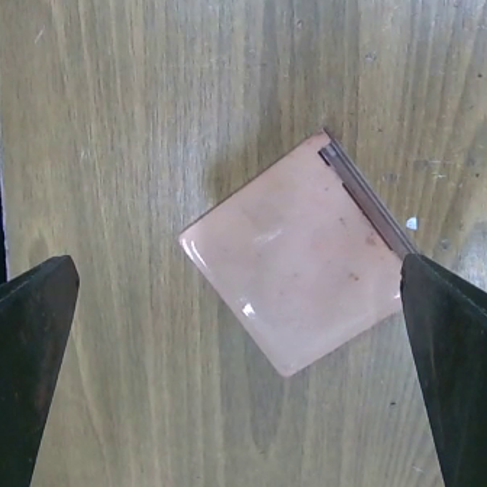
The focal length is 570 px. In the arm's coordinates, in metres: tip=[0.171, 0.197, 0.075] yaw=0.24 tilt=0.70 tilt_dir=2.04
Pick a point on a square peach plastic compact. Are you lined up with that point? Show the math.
Square peach plastic compact: pixel (302, 250)
Spot straight below the gripper: (269, 222)
Offset right in the picture ≈ 0.012 m
Offset up in the picture ≈ -0.010 m
Picture right, in the arm's axes = (cos(yaw), sin(yaw)) = (cos(0.24), sin(0.24)) = (0.971, 0.238)
Picture up, in the arm's axes = (-sin(yaw), cos(yaw)) = (-0.238, 0.971)
Move = offset right × picture right + offset up × picture up = 0.012 × (0.971, 0.238) + (-0.010) × (-0.238, 0.971) = (0.014, -0.007) m
Target = tip + move = (0.171, 0.197) + (0.014, -0.007) = (0.185, 0.190) m
Length of the move = √(0.014² + (-0.007)²) = 0.016 m
Lined up (within 0.02 m)? 0.016 < 0.02, so yes
